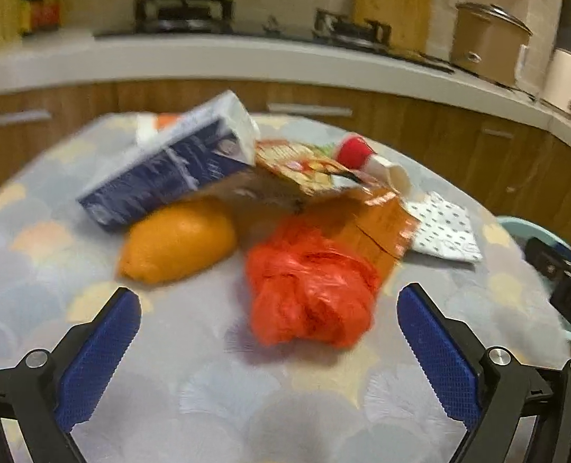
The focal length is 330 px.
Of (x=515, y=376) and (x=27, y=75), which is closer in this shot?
(x=515, y=376)

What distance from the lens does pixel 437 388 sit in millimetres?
82

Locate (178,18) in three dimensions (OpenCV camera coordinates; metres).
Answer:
(-0.218, -0.436, 0.538)

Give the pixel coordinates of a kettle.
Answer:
(567,80)

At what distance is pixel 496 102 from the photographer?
0.565 m

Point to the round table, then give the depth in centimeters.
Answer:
(270, 432), 14.8 centimeters

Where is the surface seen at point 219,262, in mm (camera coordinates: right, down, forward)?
(-47, 23, 230)

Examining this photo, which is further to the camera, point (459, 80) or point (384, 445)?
point (459, 80)

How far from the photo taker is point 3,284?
16.5 centimetres

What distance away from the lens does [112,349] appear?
86 millimetres

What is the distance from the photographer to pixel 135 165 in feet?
0.616

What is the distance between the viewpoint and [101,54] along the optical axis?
0.330 meters

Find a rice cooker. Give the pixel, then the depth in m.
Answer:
[490, 40], 0.696 m

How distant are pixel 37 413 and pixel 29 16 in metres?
0.856

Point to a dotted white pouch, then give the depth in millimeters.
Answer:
(442,233), 278 millimeters

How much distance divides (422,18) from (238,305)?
1.165 m

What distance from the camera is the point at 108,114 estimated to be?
39.8cm

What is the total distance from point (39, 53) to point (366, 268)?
18.51 inches

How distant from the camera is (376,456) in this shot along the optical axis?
0.142 m

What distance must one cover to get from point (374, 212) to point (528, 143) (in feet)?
2.570

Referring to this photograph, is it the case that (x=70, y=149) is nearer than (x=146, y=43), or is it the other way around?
(x=70, y=149)

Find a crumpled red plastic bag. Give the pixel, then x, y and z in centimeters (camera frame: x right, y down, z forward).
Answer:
(310,289), at (1.3, 3.0, 16.8)

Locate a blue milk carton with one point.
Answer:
[170,162]
